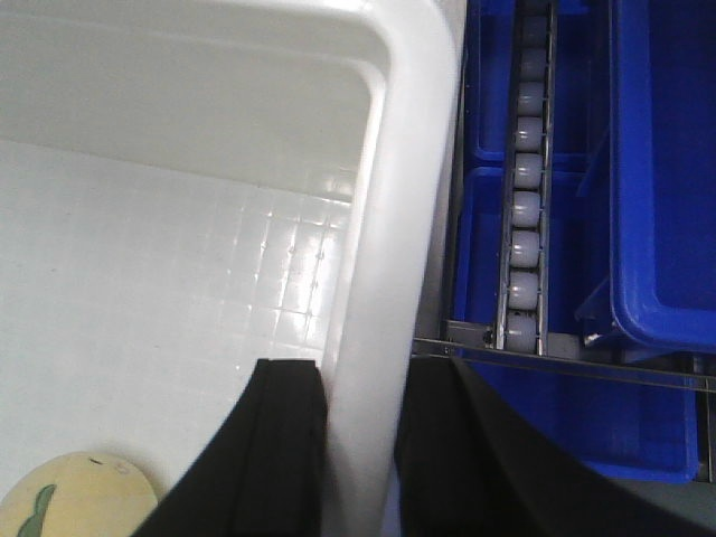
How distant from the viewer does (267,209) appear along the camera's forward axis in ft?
1.032

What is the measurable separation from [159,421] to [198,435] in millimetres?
24

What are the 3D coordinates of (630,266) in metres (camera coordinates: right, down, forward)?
(0.140, 0.008, 0.288)

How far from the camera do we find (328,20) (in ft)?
0.411

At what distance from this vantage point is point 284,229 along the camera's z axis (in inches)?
12.29

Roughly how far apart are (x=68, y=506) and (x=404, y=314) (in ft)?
0.746

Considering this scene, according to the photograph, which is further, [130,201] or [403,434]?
[130,201]

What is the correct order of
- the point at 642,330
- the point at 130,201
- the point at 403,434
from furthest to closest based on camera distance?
1. the point at 130,201
2. the point at 642,330
3. the point at 403,434

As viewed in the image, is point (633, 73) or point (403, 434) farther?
point (633, 73)

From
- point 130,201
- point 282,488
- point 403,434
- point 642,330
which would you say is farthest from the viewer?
point 130,201

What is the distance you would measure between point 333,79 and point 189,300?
0.196 metres

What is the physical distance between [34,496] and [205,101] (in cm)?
20.1

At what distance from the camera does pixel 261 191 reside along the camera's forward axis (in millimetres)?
318

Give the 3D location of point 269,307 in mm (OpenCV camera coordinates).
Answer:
(-50, 32, 310)

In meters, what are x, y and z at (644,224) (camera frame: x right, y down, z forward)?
(0.150, -0.014, 0.294)

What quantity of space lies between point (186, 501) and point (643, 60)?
13.76 inches

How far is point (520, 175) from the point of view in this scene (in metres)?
0.484

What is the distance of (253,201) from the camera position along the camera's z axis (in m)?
0.316

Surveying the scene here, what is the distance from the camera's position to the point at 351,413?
100 millimetres

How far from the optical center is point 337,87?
0.503ft

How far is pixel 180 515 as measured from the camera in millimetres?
68

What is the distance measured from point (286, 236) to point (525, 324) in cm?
21.4

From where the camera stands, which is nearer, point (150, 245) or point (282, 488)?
point (282, 488)
